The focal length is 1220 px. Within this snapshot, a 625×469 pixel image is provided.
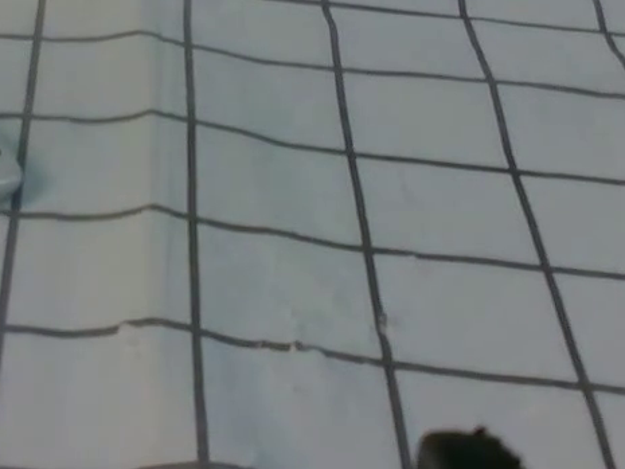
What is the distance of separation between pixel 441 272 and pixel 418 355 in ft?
0.102

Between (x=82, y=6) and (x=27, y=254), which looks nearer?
(x=27, y=254)

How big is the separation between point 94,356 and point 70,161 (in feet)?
0.226

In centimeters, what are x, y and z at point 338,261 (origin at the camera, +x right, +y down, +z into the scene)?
(0.6, 0.7, 31.7)

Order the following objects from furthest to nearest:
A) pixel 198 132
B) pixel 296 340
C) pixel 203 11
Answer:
pixel 203 11
pixel 198 132
pixel 296 340

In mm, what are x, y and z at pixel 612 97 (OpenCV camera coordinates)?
(92, -43, 397)

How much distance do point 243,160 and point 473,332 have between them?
0.079m

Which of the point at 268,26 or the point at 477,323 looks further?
the point at 268,26

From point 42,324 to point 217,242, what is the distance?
0.054 metres

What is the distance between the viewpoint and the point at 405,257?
32.4 centimetres

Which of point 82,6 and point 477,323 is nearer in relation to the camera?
point 477,323

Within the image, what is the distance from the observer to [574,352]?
0.312 meters

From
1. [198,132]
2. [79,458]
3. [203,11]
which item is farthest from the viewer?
[203,11]

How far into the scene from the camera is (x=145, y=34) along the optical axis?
14.75 inches

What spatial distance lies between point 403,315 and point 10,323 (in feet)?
0.318

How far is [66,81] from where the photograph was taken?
1.147 feet

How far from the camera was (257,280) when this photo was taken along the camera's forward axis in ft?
1.003

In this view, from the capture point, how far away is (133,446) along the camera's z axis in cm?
26.1

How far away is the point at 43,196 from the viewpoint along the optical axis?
312mm

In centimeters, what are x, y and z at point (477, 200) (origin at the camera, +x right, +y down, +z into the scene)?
(4.5, -0.9, 34.7)

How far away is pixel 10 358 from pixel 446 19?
20.7cm

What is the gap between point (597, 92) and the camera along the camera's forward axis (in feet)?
1.307

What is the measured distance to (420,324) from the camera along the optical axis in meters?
0.307
